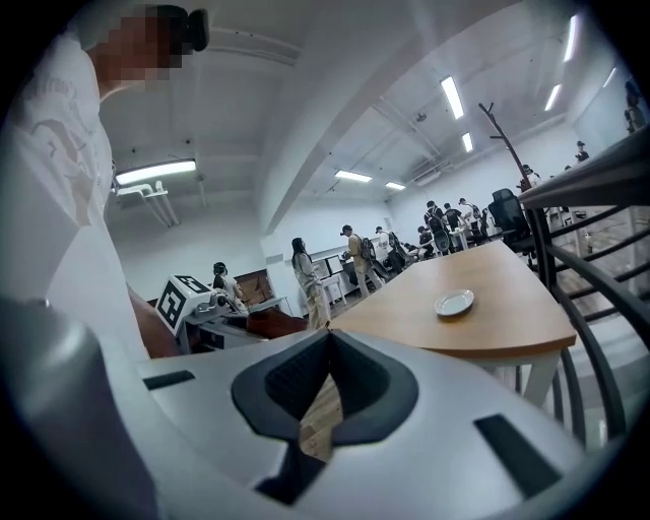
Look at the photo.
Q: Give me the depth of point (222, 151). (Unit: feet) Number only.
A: 5.8
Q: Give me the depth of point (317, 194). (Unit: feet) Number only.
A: 12.7
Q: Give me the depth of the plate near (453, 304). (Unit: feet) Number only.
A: 1.3
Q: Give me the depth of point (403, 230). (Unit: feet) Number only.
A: 17.3
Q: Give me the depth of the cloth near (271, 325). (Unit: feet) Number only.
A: 0.6
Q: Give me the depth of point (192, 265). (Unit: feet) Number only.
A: 7.0
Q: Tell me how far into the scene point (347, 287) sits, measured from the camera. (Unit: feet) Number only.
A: 12.1
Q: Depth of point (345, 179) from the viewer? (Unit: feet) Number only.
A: 12.2
